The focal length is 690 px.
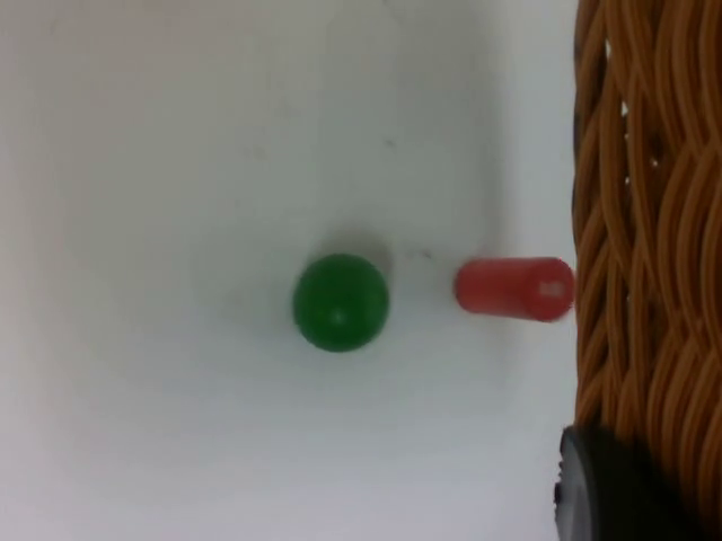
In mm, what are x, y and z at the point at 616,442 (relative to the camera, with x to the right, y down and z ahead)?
(47, 30, 131)

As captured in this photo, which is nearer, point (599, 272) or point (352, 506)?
point (599, 272)

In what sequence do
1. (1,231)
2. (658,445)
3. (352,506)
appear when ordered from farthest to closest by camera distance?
(352,506), (1,231), (658,445)

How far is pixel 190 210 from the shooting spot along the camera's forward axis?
30.8cm

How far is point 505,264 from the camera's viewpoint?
32.1cm

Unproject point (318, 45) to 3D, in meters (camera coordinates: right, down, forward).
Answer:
(-0.022, -0.113, 0.331)

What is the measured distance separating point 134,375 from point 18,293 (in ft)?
0.186

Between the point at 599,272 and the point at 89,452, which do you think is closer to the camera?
the point at 599,272

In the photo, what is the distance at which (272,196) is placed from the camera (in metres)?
0.322

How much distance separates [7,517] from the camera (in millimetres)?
279

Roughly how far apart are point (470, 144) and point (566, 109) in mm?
65

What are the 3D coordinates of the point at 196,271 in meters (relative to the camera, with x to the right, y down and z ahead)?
(-0.075, -0.005, 0.308)

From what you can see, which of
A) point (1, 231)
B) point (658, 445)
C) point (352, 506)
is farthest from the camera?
point (352, 506)

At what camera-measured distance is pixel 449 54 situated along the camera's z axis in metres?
0.357

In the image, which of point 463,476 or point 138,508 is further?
point 463,476

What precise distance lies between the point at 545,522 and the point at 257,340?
7.36 inches

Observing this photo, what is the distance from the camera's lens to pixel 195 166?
30.9cm

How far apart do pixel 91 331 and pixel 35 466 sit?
0.058 m

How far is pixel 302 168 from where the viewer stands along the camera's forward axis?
0.327m

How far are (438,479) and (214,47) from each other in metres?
0.234

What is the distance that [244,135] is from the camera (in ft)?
1.041

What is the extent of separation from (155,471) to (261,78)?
18.2 centimetres

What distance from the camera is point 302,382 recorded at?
32.5 cm
